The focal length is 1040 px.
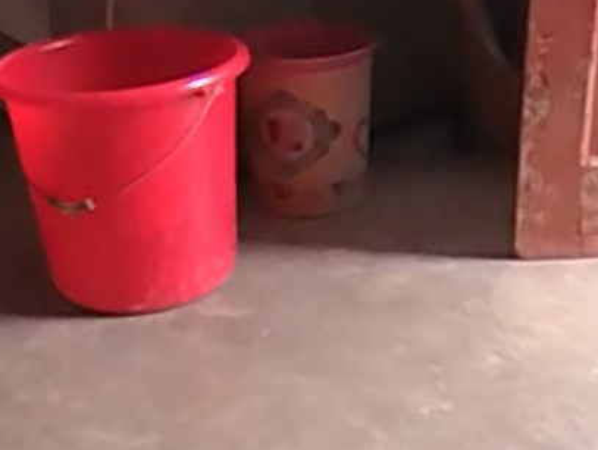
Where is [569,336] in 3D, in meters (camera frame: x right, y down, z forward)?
(0.372, 0.153, 1.428)

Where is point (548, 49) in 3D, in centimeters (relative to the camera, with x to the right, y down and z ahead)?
(35.9, -25.2, 149.6)

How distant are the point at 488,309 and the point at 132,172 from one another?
53.8cm

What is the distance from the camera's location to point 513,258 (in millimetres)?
1630

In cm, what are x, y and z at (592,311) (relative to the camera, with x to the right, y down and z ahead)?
(41.9, 12.3, 147.9)

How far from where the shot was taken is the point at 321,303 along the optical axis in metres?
1.571

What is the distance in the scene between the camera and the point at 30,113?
142.3 centimetres

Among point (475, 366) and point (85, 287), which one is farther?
point (85, 287)

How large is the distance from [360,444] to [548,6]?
67.6cm

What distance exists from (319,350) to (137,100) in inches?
16.46

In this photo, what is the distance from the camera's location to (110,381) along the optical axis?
1371 mm

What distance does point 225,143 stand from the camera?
1.487m

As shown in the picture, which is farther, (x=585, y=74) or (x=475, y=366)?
(x=585, y=74)

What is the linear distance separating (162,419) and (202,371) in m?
0.116

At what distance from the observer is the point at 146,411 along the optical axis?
4.251 feet

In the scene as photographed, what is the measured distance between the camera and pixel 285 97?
5.709ft

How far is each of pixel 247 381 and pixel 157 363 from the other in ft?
0.440

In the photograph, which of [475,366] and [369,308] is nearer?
[475,366]

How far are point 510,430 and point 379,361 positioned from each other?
0.226 metres

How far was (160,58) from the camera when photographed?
1.541 m

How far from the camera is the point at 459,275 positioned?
1597 mm
